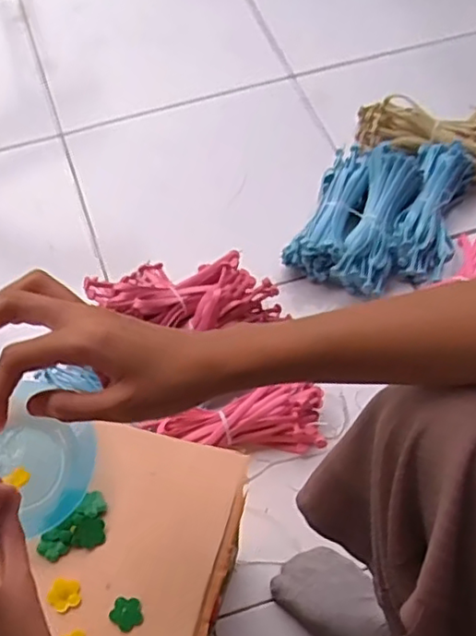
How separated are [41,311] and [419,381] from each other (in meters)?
0.207

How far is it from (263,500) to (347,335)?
0.399 metres

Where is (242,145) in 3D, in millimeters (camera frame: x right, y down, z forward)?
(2, -256, 1039)

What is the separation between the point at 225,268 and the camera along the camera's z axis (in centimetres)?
73.6

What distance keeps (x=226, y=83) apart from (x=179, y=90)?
0.100 metres

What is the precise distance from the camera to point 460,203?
36.51 inches

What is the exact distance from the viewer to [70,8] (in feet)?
4.108

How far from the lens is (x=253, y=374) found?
0.330 meters

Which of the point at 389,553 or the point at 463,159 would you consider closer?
the point at 389,553

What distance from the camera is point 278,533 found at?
66.0 cm

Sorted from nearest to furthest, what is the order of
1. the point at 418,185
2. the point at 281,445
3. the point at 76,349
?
the point at 76,349 < the point at 281,445 < the point at 418,185

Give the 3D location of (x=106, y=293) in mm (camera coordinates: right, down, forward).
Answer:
(-151, -22, 705)

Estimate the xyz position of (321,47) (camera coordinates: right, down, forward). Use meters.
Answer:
(0.180, -0.578, 1.541)

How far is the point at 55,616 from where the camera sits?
389mm

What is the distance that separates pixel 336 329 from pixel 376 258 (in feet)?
1.663

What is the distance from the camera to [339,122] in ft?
4.073

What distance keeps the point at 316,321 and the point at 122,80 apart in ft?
3.748

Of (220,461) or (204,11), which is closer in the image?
(220,461)

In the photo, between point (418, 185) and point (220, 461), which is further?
point (418, 185)

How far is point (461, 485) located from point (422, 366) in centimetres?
6.7

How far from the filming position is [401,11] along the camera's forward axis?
4.709 ft

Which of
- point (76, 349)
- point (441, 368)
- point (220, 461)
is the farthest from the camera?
point (220, 461)

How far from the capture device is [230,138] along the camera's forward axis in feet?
3.406
